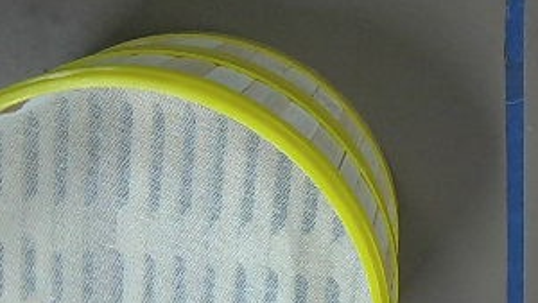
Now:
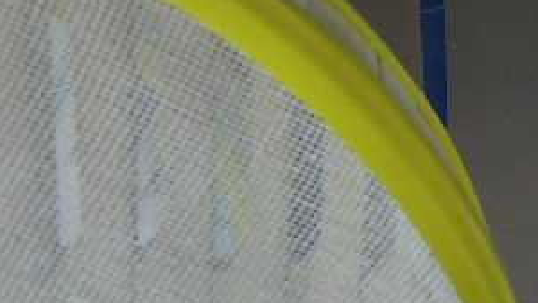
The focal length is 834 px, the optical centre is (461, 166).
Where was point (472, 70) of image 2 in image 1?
out of view
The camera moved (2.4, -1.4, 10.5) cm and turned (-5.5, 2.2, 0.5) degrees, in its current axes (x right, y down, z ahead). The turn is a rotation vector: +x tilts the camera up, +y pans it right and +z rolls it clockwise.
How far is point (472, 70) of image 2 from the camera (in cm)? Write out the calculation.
Match in image 1: out of view, so can't triangulate
Depth ≈ 35.9 cm
